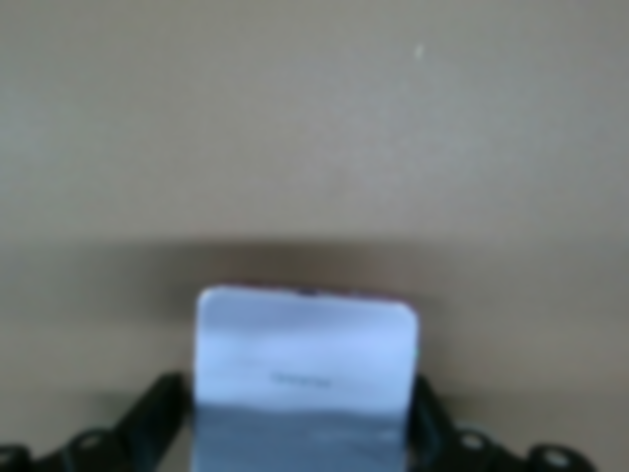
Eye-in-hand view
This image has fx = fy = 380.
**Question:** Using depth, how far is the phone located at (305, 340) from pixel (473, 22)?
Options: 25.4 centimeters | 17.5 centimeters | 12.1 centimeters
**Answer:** 12.1 centimeters

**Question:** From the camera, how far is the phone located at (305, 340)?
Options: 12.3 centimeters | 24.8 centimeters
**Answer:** 12.3 centimeters

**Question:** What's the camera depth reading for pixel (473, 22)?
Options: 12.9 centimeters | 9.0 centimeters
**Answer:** 12.9 centimeters

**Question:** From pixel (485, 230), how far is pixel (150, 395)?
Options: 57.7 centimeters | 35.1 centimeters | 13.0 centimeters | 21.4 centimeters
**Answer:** 13.0 centimeters

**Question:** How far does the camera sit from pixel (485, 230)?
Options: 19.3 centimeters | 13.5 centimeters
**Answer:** 13.5 centimeters

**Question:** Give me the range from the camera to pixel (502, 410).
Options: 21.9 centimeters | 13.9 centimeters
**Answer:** 13.9 centimeters

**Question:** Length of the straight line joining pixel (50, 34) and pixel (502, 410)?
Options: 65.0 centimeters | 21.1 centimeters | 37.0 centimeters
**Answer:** 21.1 centimeters

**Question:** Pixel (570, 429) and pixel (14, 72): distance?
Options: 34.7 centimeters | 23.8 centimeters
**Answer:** 23.8 centimeters

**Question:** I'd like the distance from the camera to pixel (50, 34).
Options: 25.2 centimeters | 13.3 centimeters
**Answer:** 13.3 centimeters

